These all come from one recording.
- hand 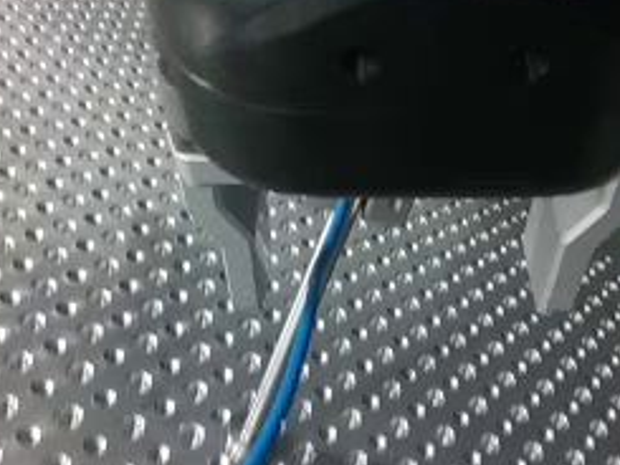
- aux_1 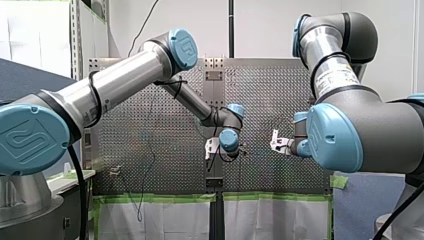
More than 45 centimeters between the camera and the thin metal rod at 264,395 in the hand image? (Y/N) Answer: N
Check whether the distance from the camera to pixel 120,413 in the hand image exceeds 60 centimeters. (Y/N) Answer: N
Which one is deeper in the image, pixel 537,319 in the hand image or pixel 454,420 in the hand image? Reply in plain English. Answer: That's pixel 537,319 in the hand image.
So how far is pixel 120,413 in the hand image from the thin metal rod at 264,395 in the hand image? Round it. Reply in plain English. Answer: My estimate is 5 centimeters.
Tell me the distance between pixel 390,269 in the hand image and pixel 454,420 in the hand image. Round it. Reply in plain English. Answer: About 9 centimeters, straight-line.
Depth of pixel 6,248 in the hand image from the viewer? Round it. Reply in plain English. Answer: Depth: 31 centimeters.
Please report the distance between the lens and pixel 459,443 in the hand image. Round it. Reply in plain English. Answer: It's about 30 centimeters away.
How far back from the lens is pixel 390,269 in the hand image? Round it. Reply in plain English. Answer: 38 centimeters or so.
